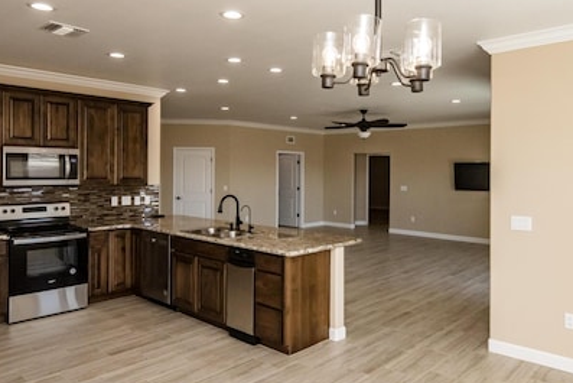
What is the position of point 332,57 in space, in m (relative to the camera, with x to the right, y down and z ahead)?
(0.23, -0.64, 2.25)

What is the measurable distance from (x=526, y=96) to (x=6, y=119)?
4995 millimetres

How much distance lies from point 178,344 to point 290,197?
27.4ft

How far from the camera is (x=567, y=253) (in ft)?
11.6

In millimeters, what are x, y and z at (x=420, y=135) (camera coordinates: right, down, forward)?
(3152, -1308, 10785)

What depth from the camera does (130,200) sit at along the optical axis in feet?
20.8

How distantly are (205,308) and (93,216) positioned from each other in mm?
2193

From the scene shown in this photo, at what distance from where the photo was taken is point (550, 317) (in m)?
3.64

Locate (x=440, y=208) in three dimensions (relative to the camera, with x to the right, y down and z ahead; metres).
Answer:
(3.55, 0.40, 10.51)

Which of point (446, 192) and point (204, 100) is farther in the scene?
point (446, 192)

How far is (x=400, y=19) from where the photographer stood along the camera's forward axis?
3453 millimetres

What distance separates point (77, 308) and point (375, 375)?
3.43m

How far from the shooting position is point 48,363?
381 centimetres

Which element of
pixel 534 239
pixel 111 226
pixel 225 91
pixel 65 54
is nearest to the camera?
pixel 534 239

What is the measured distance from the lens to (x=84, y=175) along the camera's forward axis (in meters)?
5.56

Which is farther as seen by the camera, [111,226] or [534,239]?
[111,226]

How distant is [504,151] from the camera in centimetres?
387

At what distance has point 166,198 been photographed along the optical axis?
33.7 ft

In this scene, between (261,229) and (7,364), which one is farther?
(261,229)

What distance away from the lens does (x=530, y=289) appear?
12.3 feet

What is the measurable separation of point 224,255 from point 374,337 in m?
1.63

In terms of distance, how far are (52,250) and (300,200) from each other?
7.66 meters

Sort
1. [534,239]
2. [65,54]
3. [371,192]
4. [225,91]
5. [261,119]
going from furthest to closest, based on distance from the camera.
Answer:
[371,192] > [261,119] > [225,91] > [65,54] > [534,239]
